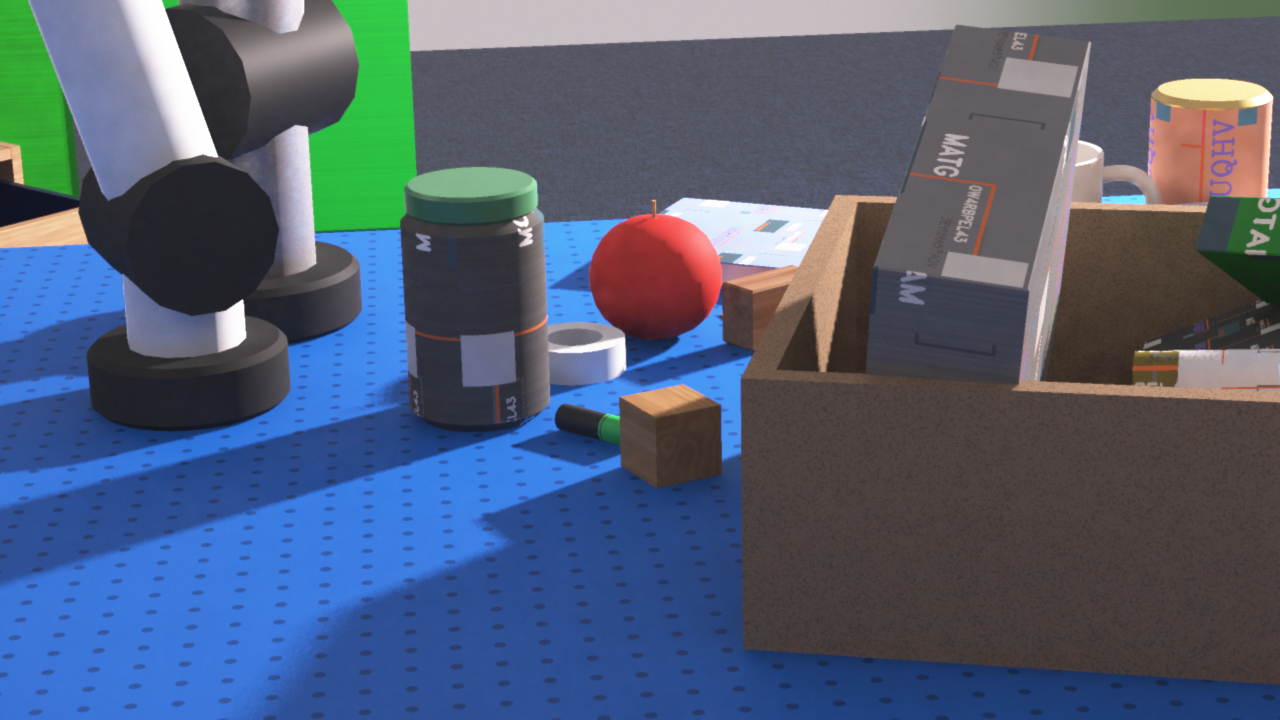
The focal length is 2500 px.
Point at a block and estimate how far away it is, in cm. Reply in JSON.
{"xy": [670, 436], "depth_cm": 122.7}
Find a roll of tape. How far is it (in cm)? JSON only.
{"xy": [585, 353], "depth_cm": 138.1}
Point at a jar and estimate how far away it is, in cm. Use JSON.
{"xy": [475, 299], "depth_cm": 128.8}
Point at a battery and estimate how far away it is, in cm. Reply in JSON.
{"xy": [588, 423], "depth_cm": 129.6}
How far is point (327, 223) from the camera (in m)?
4.235
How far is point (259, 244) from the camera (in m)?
1.322
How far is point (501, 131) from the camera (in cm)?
494.4
